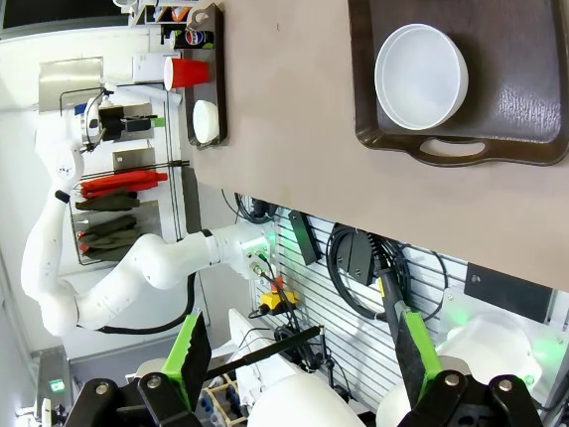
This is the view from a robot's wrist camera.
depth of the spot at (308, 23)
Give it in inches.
21.7 in

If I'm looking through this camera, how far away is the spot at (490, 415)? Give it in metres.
0.082 m

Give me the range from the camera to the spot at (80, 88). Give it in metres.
3.298 m

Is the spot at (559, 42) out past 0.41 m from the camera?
no

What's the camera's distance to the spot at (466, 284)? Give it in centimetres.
52.4 cm

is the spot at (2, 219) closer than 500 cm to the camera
yes

